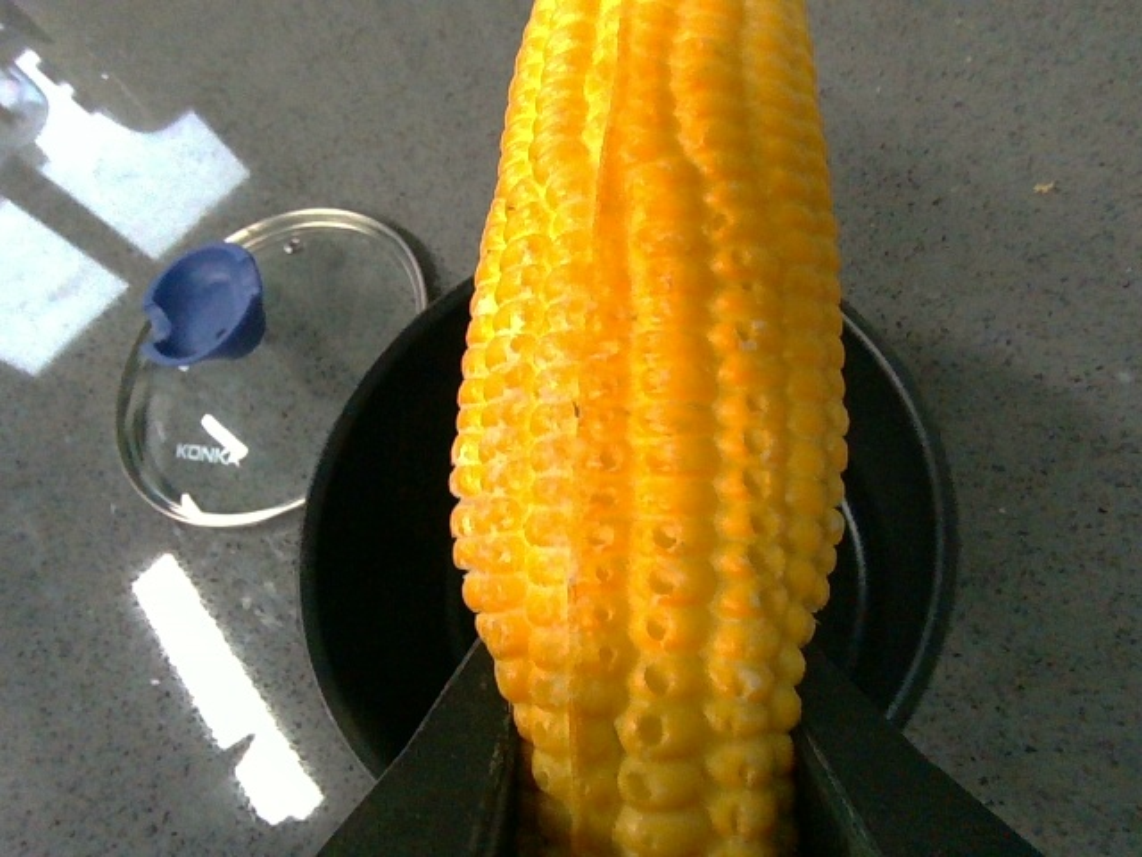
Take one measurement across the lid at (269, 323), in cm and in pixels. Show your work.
True span: about 16.9 cm
Opposite edges: (156, 505), (340, 212)
Apparent span = sqrt((340 - 156)^2 + (505 - 212)^2) = 346 px
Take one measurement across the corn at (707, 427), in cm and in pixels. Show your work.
True span: about 4.5 cm
Opposite edges: (459, 427), (846, 427)
Apparent span = 846 - 459 = 387 px
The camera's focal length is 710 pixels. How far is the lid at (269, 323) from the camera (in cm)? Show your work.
Depth = focal length * true span / apparent span = 710 * 16.9 / 346 = 34.7 cm
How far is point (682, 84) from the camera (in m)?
0.08
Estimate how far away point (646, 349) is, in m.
0.07
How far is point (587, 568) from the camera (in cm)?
6.9
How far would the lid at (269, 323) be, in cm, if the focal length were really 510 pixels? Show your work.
Depth = focal length * true span / apparent span = 510 * 16.9 / 346 = 24.9 cm
